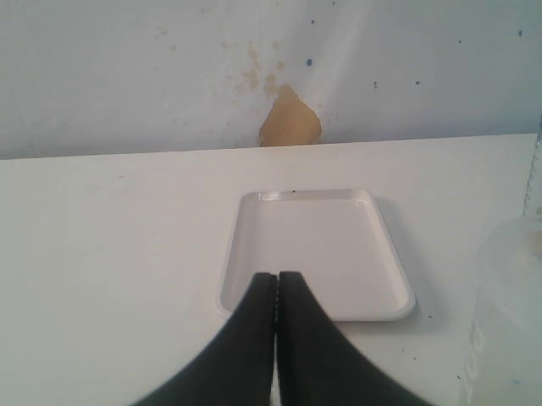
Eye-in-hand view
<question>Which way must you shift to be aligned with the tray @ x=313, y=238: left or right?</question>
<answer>right</answer>
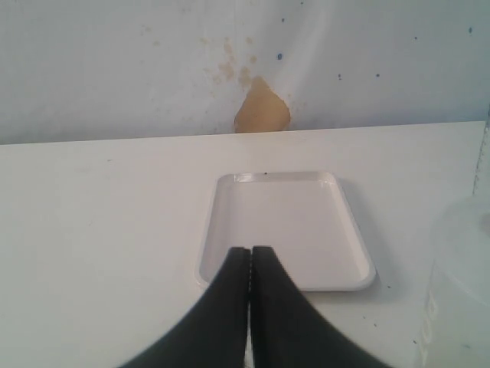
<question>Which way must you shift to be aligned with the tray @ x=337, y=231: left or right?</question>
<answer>right</answer>
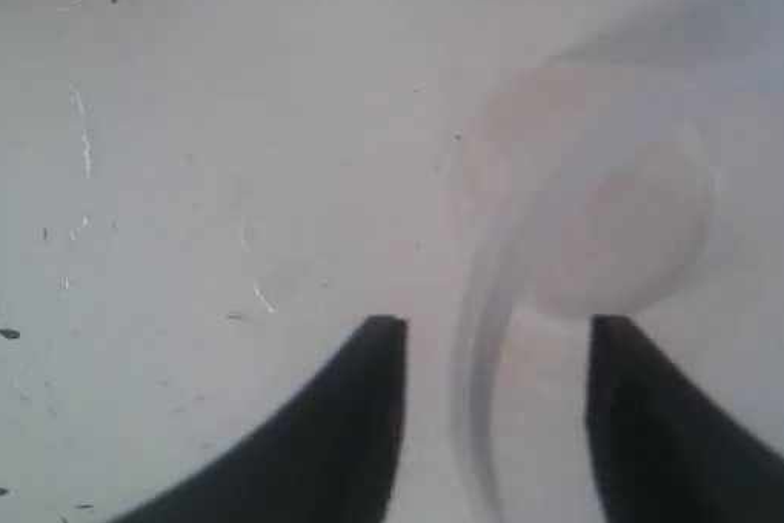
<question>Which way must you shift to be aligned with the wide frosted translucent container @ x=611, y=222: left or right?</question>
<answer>right</answer>
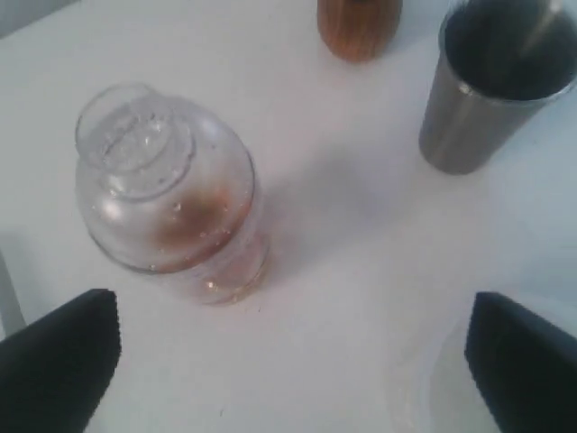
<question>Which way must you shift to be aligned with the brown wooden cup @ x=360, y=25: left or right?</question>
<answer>right</answer>
